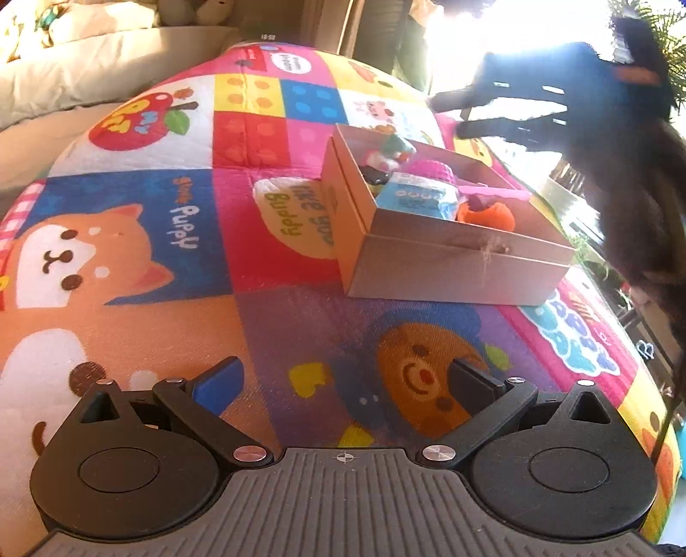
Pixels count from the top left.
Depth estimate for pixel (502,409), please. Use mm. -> 78 mm
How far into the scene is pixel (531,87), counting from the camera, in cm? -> 14.2 cm
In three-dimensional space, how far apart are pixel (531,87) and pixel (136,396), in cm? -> 24.4 cm
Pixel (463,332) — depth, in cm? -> 21.7 cm
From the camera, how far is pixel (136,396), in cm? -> 8.1 cm
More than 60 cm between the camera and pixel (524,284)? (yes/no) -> No
